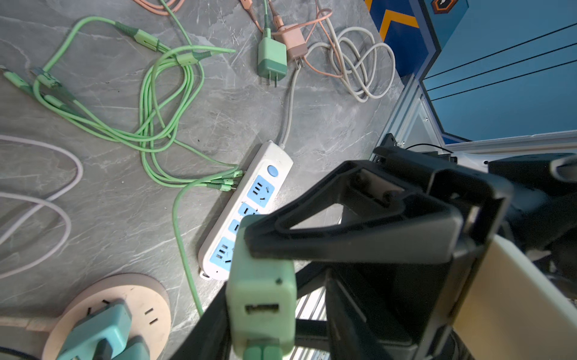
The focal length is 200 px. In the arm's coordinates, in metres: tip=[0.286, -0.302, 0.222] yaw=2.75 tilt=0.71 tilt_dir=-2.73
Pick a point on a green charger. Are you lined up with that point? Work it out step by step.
Green charger: at (261, 280)
Going straight down, the gripper lands at: (199, 220)
Error right in the image ≈ -0.017 m (measured in the arm's xy plane; from this camera angle, the point appears right of the landing spot)
Error up in the image ≈ 0.015 m (measured in the arm's xy plane; from this camera angle, the point appears below the landing spot)
Image right, in the arm's axes = (cos(yaw), sin(yaw)) = (cos(2.75), sin(2.75)) = (-0.924, 0.382)
Image up, in the arm's axes = (-sin(yaw), cos(yaw)) = (-0.382, -0.924)
Move = error right × image right + error up × image up = -0.017 × (-0.924, 0.382) + 0.015 × (-0.382, -0.924) = (0.010, -0.020) m
Goal = tip + move = (0.286, -0.302) + (0.010, -0.020) = (0.296, -0.322) m
Distance to move = √(0.010² + (-0.020)²) = 0.022 m
Lined up (within 0.02 m)? 0.022 ≥ 0.02, so no
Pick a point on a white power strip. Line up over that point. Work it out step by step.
White power strip: at (274, 159)
Going straight down, the gripper lands at: (199, 220)
Error right in the image ≈ 0.099 m
Error up in the image ≈ 0.079 m
Image right, in the arm's axes = (cos(yaw), sin(yaw)) = (cos(2.75), sin(2.75)) = (-0.924, 0.382)
Image up, in the arm's axes = (-sin(yaw), cos(yaw)) = (-0.382, -0.924)
Move = error right × image right + error up × image up = 0.099 × (-0.924, 0.382) + 0.079 × (-0.382, -0.924) = (-0.122, -0.035) m
Goal = tip + move = (0.286, -0.302) + (-0.122, -0.035) = (0.164, -0.337) m
Distance to move = √((-0.122)² + (-0.035)²) = 0.127 m
Lined up before the move (within 0.02 m)? 0.127 ≥ 0.02, so no
